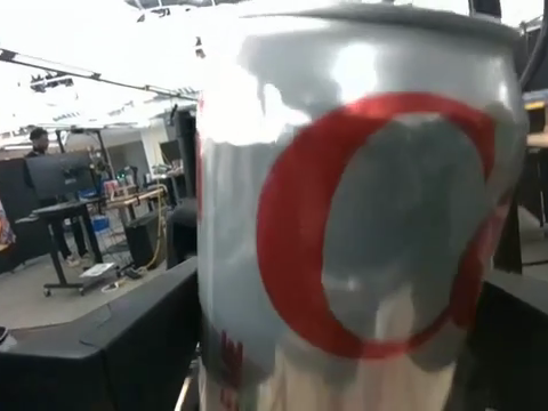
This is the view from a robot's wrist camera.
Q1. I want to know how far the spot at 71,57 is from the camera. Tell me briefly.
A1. The spot at 71,57 sits about 388 centimeters away.

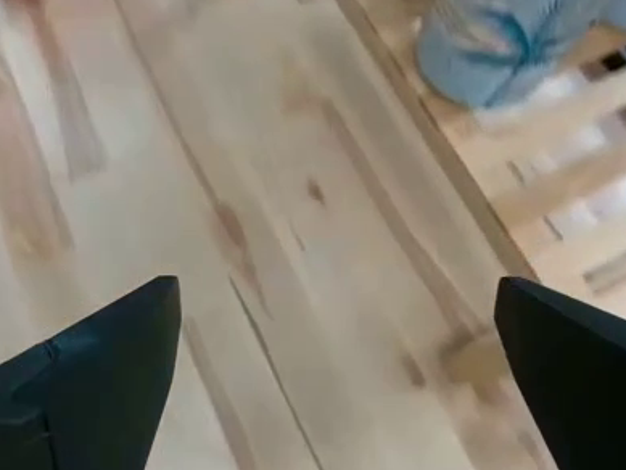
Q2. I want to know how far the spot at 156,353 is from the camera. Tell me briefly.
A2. The spot at 156,353 sits about 9 centimeters away.

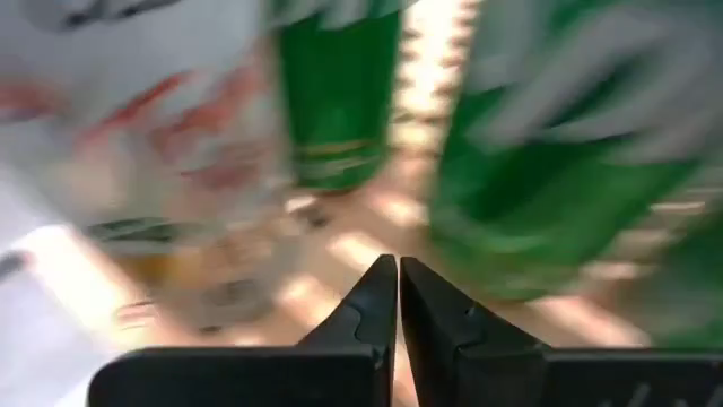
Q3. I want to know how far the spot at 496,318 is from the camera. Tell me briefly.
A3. The spot at 496,318 sits about 7 centimeters away.

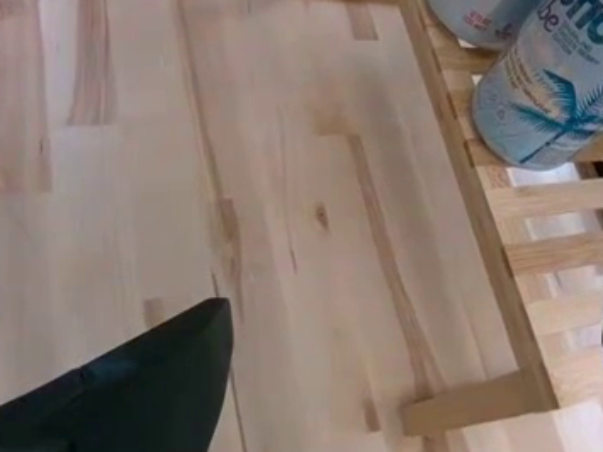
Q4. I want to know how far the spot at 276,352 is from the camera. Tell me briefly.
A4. The spot at 276,352 sits about 36 centimeters away.

